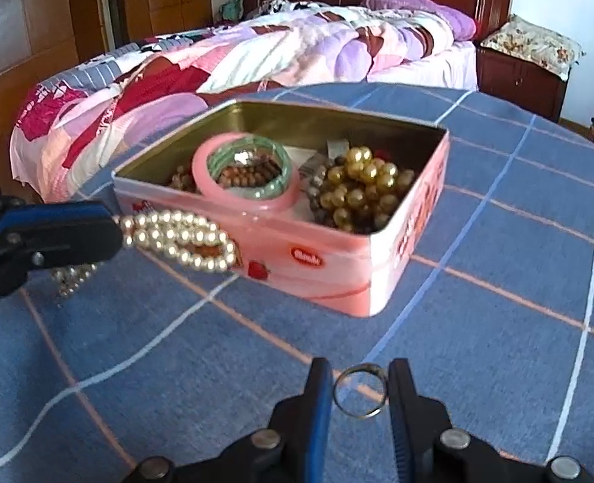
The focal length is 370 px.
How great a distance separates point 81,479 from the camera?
0.111 metres

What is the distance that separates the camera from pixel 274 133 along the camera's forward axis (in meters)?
0.327

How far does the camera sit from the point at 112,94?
35.85 inches

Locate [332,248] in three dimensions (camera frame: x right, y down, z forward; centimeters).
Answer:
(1.5, 0.3, 15.6)

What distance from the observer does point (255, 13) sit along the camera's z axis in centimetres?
227.8

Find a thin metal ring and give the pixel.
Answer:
(365,414)

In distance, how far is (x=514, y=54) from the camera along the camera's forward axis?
1519mm

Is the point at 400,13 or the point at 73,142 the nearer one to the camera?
the point at 73,142

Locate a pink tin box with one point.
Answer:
(307, 261)

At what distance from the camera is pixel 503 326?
0.158 m

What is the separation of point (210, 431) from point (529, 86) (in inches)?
83.19

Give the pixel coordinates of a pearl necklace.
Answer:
(181, 240)

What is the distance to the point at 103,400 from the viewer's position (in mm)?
143

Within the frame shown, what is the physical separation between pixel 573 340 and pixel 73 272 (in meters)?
0.241

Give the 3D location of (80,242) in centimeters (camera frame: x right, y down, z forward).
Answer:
(-8.6, -0.2, 12.6)

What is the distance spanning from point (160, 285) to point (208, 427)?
0.097 metres

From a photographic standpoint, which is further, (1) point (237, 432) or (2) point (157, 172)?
(2) point (157, 172)

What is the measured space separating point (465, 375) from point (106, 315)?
0.625ft

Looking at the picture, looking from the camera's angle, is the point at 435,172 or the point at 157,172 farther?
the point at 157,172

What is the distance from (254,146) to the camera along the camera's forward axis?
0.879 feet
